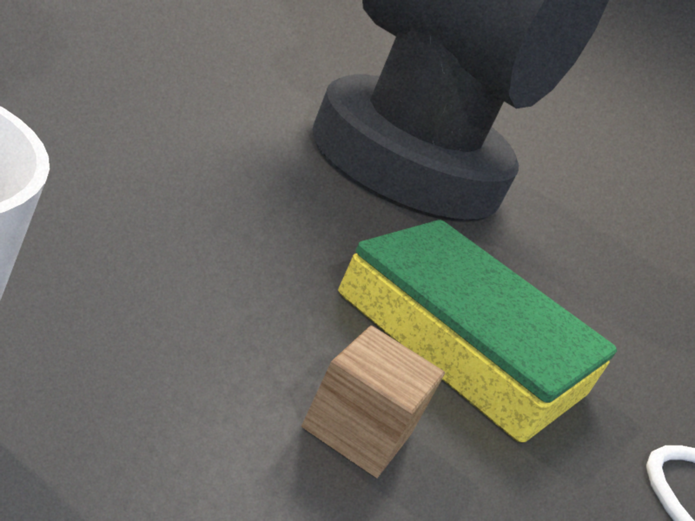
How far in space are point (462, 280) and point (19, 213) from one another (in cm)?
23.1

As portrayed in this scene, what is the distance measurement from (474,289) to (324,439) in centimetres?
11.5

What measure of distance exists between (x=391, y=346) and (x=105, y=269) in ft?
0.404

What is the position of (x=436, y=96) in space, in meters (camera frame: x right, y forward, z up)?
(0.052, 0.498, 0.095)

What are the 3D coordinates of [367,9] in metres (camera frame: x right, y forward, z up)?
(0.012, 0.516, 0.151)

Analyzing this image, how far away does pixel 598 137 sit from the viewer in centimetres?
79.8

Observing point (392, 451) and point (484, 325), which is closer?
point (392, 451)

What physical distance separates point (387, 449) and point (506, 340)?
8.7 centimetres

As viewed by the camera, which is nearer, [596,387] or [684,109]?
[596,387]

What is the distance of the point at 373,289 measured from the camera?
1.265 feet

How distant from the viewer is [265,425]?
12.14 inches

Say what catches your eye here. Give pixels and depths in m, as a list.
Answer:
- sponge [477, 325]: 0.363 m

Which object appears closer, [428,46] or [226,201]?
[226,201]

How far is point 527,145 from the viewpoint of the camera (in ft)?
2.292

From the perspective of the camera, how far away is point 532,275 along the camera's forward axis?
1.626 ft

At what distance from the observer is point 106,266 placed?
1.156 ft

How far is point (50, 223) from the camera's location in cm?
36.3

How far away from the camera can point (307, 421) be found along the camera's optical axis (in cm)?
31.1
